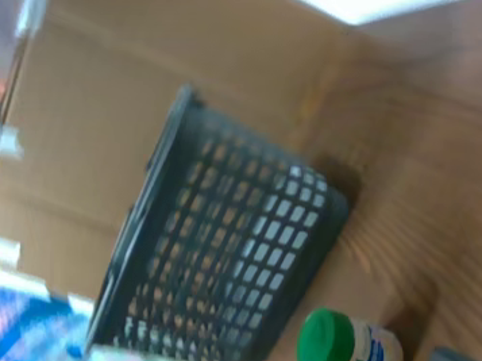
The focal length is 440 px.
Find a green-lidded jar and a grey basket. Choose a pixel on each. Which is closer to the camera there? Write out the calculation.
Green-lidded jar: pixel (349, 350), depth ≈ 40.5 cm
Grey basket: pixel (238, 215), depth ≈ 58.5 cm
Compare the depths: 40.5 < 58.5
Closer: green-lidded jar
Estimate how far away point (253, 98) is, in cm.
92.8
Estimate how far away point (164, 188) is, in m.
0.55
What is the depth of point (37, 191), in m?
0.98
